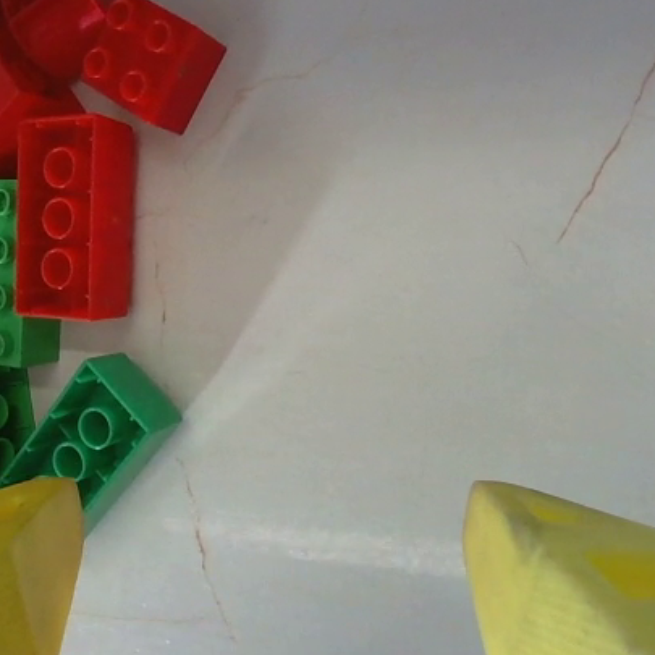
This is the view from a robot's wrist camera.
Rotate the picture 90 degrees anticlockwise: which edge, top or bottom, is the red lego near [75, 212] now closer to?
bottom

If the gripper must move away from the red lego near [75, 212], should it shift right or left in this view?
right

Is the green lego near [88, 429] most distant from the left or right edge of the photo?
right

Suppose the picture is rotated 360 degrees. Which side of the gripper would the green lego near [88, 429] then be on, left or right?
left

